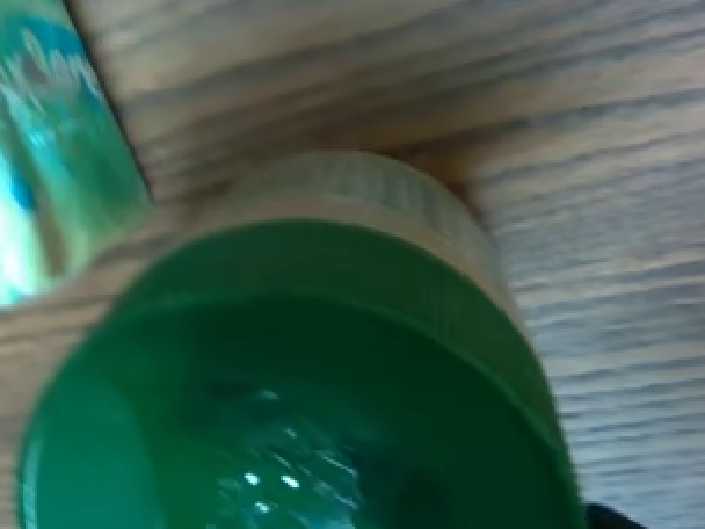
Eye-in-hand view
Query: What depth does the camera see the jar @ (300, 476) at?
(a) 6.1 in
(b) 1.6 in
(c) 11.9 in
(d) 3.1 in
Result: d
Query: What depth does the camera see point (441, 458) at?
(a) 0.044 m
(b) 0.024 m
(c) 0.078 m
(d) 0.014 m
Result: c
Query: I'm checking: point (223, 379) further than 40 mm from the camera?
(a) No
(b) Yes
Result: b
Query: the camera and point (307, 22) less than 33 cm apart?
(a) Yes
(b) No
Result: a
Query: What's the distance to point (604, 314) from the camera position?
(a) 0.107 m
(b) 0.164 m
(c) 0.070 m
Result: b
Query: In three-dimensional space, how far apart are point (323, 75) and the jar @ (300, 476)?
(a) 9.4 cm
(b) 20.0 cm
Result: a
